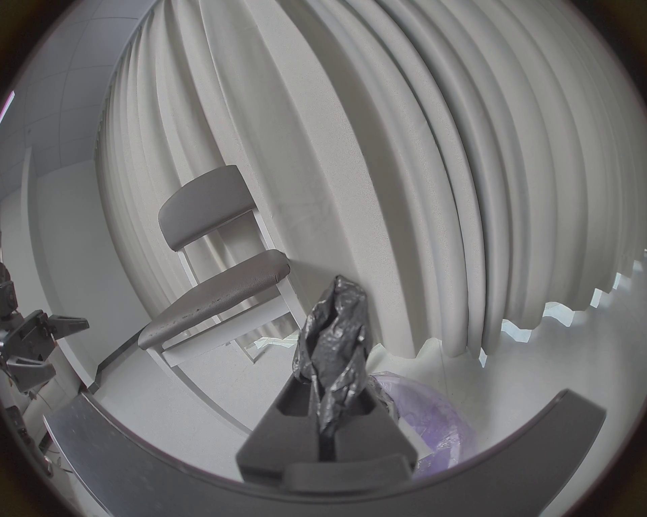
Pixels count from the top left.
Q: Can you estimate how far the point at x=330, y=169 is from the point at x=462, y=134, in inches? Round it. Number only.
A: 11
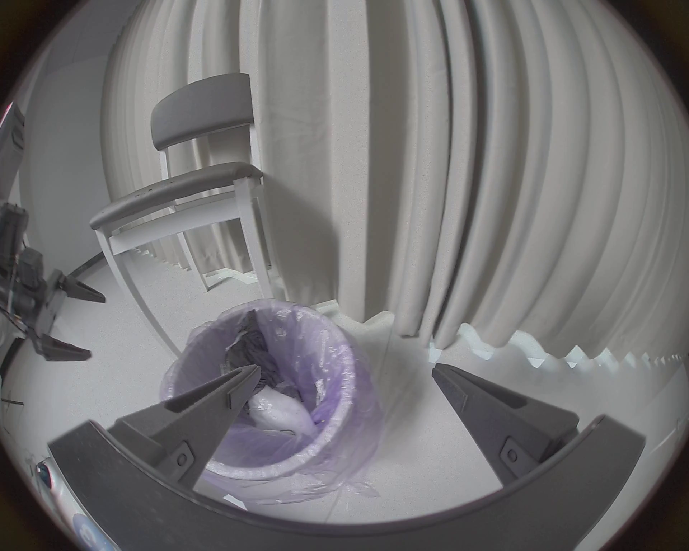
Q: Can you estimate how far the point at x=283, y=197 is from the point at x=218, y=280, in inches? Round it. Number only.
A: 24
